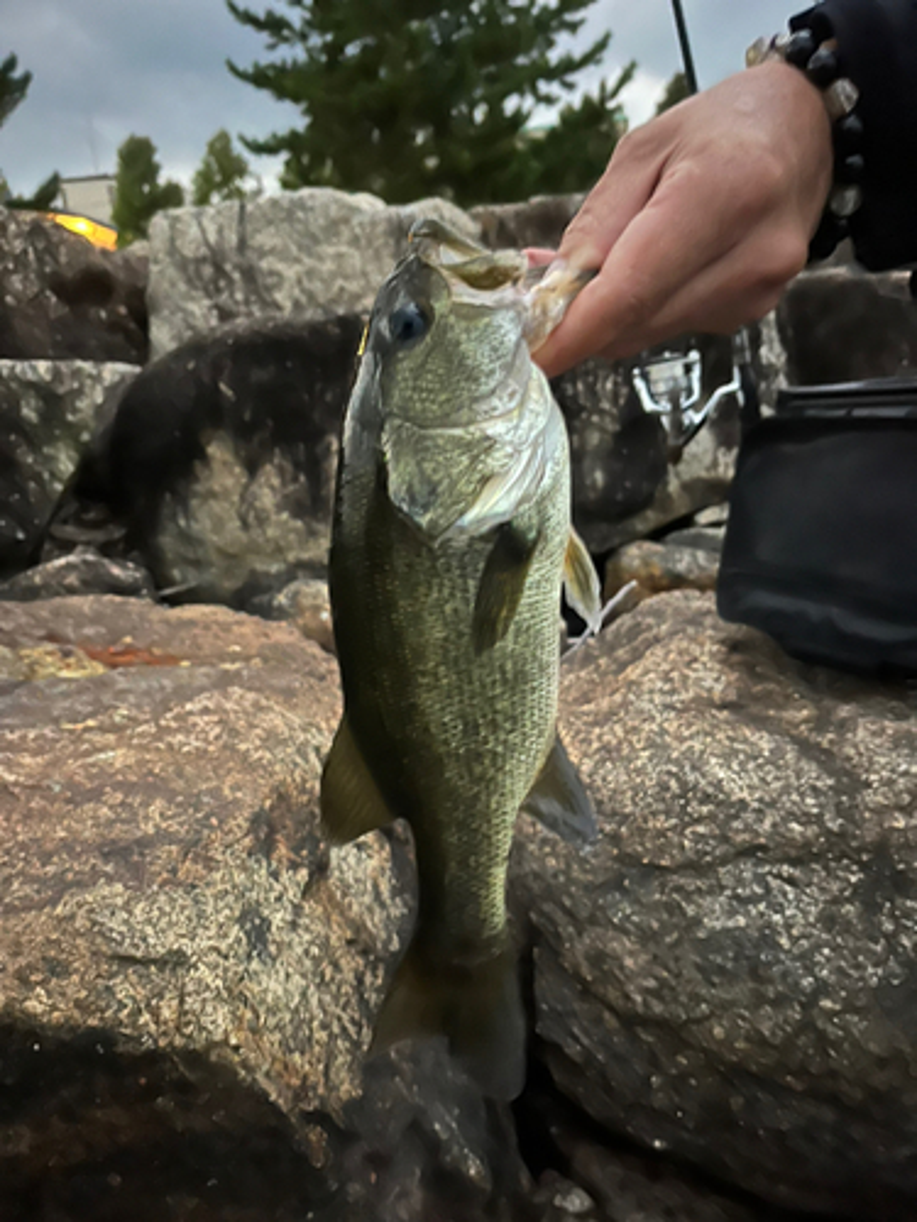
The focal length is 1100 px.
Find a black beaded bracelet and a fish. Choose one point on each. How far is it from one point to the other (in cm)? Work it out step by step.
Black beaded bracelet: pixel (839, 108), depth ≈ 37.2 cm
Fish: pixel (453, 624), depth ≈ 33.0 cm
Difference across the image ≈ 21.9 cm
Depth difference = 37.2 - 33.0 = 4.2 cm
Straight-line distance = √(difference across the image² + depth difference²) = √(21.9² + 4.2²) = 22.3 cm
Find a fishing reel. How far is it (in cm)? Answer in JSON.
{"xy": [685, 392], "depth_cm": 65.3}
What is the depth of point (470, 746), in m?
0.342
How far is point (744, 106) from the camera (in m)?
0.335
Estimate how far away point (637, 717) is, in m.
0.534
